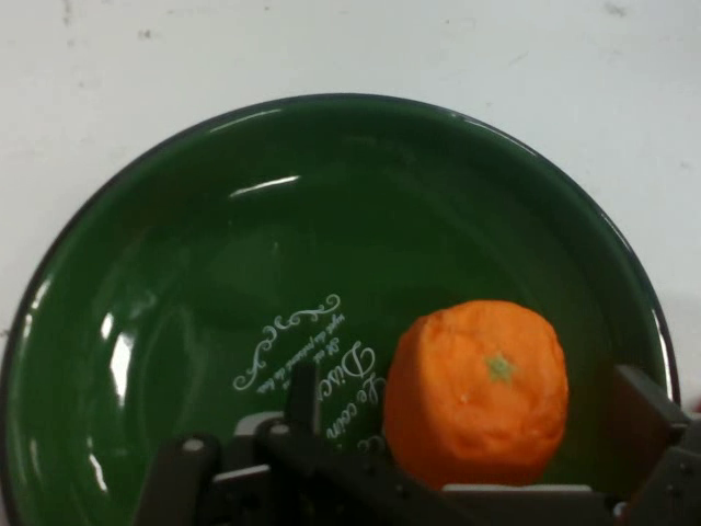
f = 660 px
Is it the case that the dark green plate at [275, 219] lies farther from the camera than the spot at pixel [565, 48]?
nope
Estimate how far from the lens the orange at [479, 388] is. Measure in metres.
0.194
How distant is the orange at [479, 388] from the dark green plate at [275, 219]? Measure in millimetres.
115
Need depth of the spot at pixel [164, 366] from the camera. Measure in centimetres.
24.4
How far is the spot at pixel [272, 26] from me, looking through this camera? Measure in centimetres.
32.8
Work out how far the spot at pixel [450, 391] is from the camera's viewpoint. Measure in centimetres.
19.5
